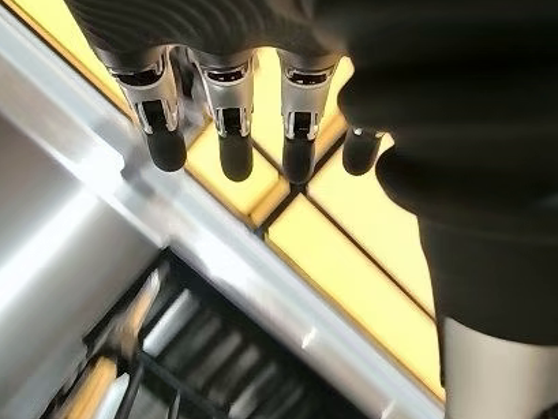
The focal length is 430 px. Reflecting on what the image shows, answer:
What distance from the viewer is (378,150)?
0.135 m

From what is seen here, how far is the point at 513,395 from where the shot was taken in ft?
0.185

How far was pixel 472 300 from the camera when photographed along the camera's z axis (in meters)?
0.054

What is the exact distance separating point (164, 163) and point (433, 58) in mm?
113

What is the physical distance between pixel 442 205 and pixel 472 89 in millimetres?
13

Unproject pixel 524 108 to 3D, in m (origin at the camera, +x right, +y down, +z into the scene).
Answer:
(0.021, -0.009, 0.041)

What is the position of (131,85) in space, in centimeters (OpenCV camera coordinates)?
(-4.0, -3.3, 12.0)

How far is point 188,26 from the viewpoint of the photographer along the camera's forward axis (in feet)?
0.238

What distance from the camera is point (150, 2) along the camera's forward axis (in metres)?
0.069

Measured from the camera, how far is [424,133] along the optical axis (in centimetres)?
4.8

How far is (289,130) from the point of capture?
0.545 ft

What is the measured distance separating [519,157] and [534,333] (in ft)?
0.072

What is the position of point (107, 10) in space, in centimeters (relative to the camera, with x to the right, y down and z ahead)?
(-2.8, -3.2, 7.3)

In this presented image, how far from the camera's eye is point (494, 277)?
5.1 cm

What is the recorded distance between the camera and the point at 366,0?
0.146 feet

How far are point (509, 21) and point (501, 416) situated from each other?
0.166 ft

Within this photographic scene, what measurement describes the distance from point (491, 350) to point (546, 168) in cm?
2.5
